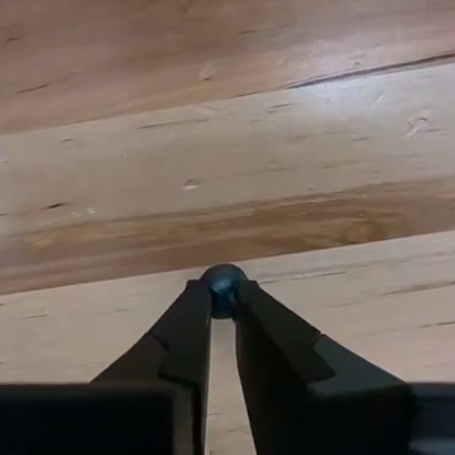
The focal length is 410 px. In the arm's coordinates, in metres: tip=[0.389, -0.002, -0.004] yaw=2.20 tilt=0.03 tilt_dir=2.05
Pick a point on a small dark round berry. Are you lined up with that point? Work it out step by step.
Small dark round berry: pixel (224, 285)
Spot straight below the gripper: (225, 285)
Error right in the image ≈ -0.001 m
Error up in the image ≈ 0.004 m
Image right, in the arm's axes = (cos(yaw), sin(yaw)) = (cos(2.20), sin(2.20)) = (-0.589, 0.808)
Image up, in the arm's axes = (-sin(yaw), cos(yaw)) = (-0.808, -0.589)
Move = error right × image right + error up × image up = -0.001 × (-0.589, 0.808) + 0.004 × (-0.808, -0.589) = (-0.003, -0.003) m
Target = tip + move = (0.389, -0.002) + (-0.003, -0.003) = (0.386, -0.005) m
Distance to move = √((-0.003)² + (-0.003)²) = 0.004 m
Lined up (within 0.02 m)? 0.004 < 0.02, so yes
